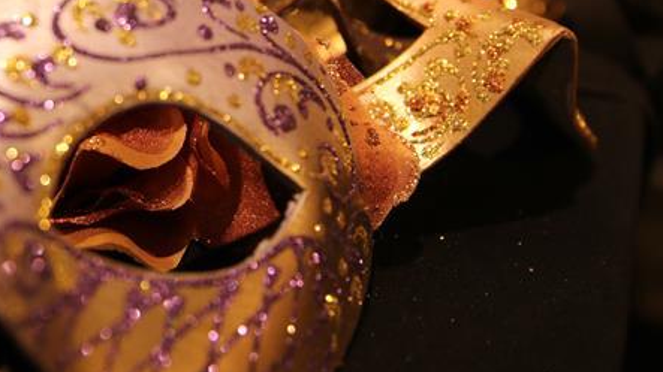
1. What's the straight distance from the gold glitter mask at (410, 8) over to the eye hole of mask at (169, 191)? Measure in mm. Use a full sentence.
The actual distance between the gold glitter mask at (410, 8) and the eye hole of mask at (169, 191) is close to 87 mm.
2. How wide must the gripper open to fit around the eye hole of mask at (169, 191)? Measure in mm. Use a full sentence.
The eye hole of mask at (169, 191) is roughly 55 mm across.
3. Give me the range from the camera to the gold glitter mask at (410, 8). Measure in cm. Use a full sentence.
In this image, the depth of the gold glitter mask at (410, 8) is roughly 50.7 cm.
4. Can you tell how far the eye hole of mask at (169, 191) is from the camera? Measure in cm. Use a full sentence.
Measured from the camera, the eye hole of mask at (169, 191) is 46.8 cm away.
